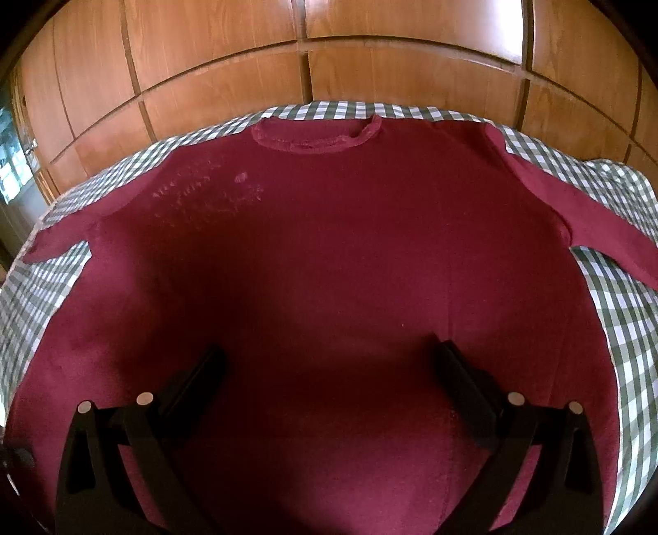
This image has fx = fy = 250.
What depth would a depth sensor at the camera report for the maroon long-sleeved shirt near <329, 255> (m)? Return JSON.
Answer: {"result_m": 0.137}
